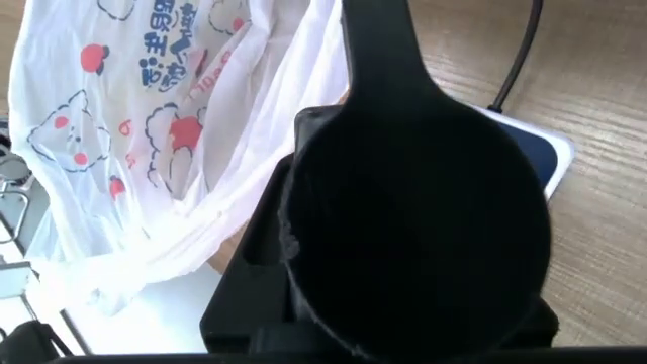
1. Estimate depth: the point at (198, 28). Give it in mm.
342 mm
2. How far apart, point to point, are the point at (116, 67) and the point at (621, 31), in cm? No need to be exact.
39 cm
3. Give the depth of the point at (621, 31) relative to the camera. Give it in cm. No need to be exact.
18 cm
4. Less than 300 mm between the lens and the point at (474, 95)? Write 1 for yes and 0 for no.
1
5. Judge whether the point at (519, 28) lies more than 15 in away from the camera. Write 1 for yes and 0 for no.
0
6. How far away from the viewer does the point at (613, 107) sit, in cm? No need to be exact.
18 cm
